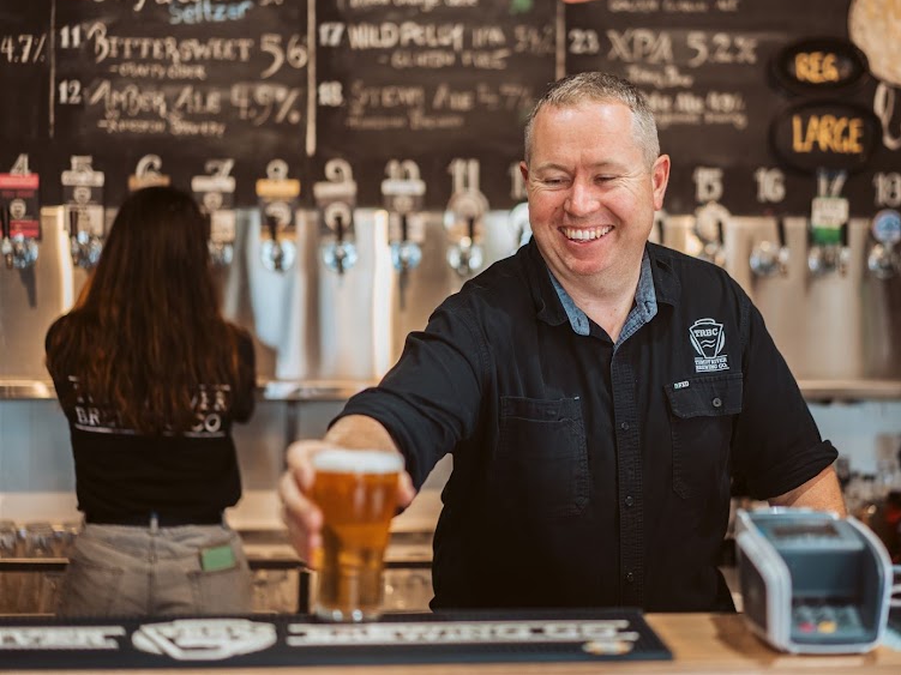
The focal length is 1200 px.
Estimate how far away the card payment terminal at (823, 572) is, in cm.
146.5
